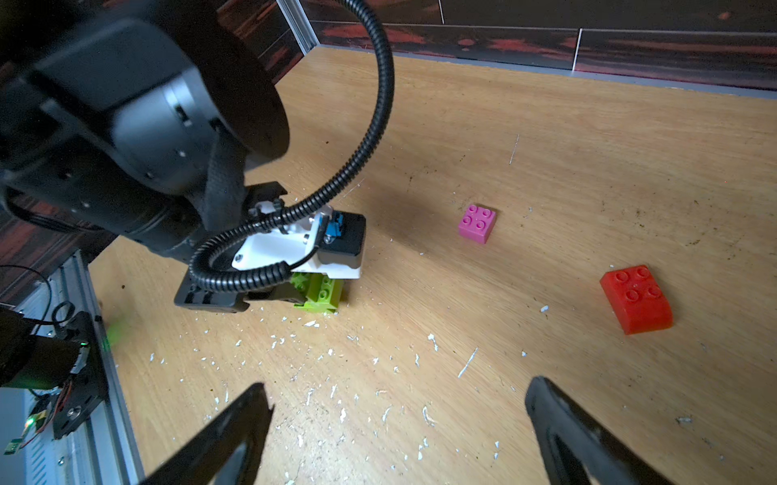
**Moving from the red studded plastic brick seen at (637, 300) to the pink studded plastic brick seen at (476, 226), does the horizontal pixel coordinate increase?**
no

**With image rows numbered from the top starting at zero, is the row number of the pink studded plastic brick seen at (476, 226) larger than that of the red studded plastic brick seen at (637, 300)?**
no

**Project the centers of the red studded plastic brick seen at (637, 300) and the pink studded plastic brick seen at (476, 226) onto the image's horizontal axis. Which end of the resulting interval, left or right, comes from the pink studded plastic brick seen at (476, 226)?**
left

